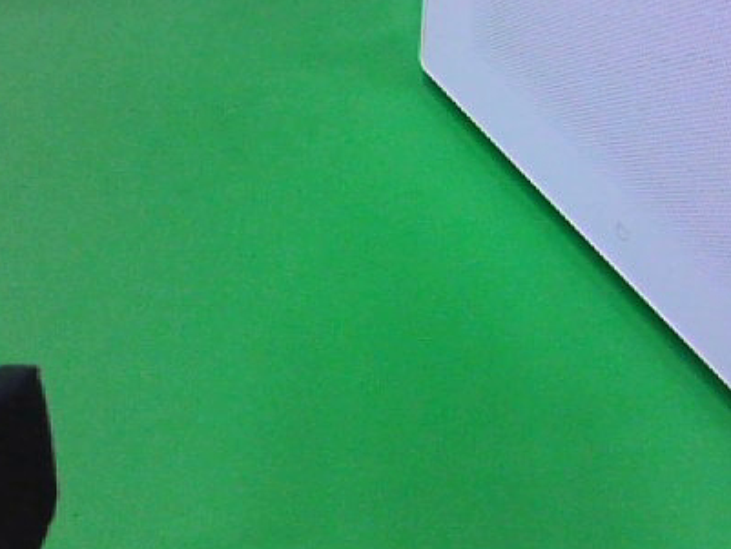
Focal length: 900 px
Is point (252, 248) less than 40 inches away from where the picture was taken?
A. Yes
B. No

A. Yes

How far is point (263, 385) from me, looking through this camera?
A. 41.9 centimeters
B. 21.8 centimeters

A. 41.9 centimeters

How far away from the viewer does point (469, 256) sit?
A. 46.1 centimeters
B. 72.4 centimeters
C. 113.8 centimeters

A. 46.1 centimeters

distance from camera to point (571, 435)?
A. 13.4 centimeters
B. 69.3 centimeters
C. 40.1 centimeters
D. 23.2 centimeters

C. 40.1 centimeters

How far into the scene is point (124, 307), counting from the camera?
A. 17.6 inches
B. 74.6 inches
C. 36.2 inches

A. 17.6 inches

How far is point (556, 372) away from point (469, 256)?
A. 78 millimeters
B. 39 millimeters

A. 78 millimeters

